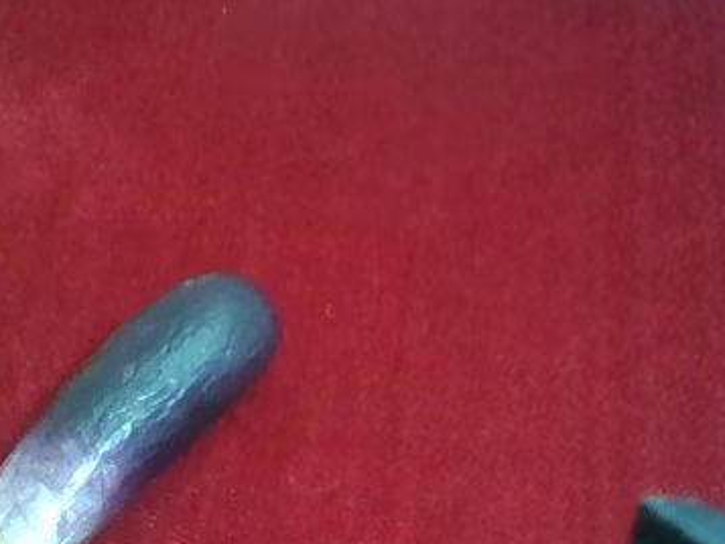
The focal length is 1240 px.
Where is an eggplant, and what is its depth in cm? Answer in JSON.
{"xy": [102, 455], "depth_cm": 36.3}
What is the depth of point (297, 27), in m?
0.50
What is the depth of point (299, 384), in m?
0.41
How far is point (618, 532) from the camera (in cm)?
37.8
